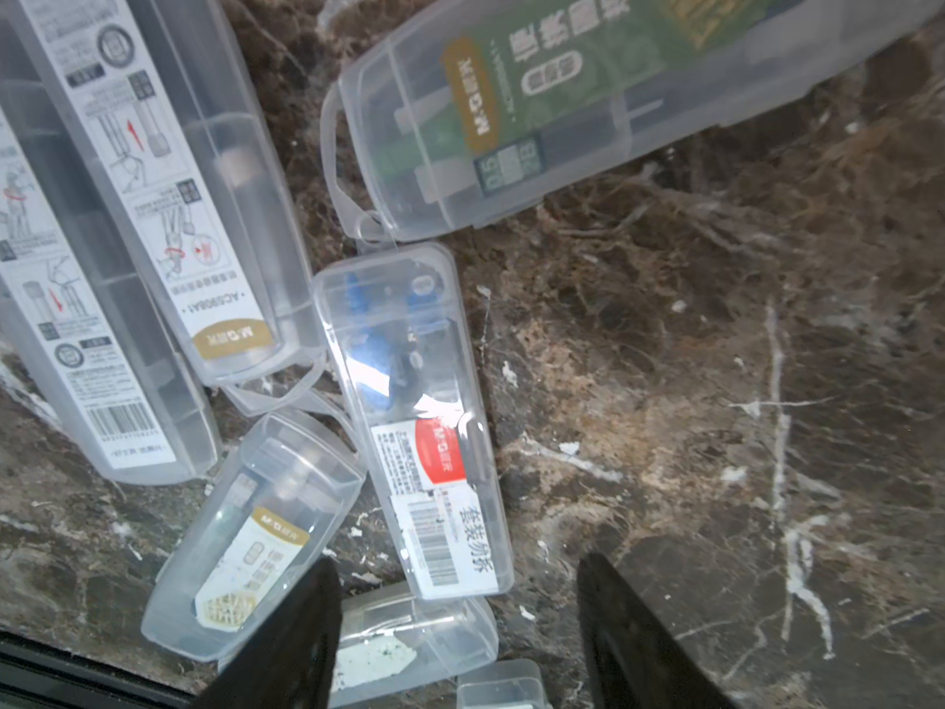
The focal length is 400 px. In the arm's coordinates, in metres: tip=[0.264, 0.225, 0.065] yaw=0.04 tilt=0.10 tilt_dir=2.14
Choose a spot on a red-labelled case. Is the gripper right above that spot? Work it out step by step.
Red-labelled case: pixel (420, 441)
Where the gripper would land: (467, 470)
Error right in the picture ≈ -0.015 m
Error up in the picture ≈ 0.010 m
Picture right, in the arm's axes = (cos(yaw), sin(yaw)) = (cos(0.04), sin(0.04)) = (0.999, 0.040)
Picture up, in the arm's axes = (-sin(yaw), cos(yaw)) = (-0.040, 0.999)
Move = error right × picture right + error up × picture up = -0.015 × (0.999, 0.040) + 0.010 × (-0.040, 0.999) = (-0.015, 0.009) m
Target = tip + move = (0.264, 0.225) + (-0.015, 0.009) = (0.249, 0.234) m
Distance to move = √((-0.015)² + 0.009²) = 0.017 m
Lined up (within 0.02 m)? 0.017 < 0.02, so yes
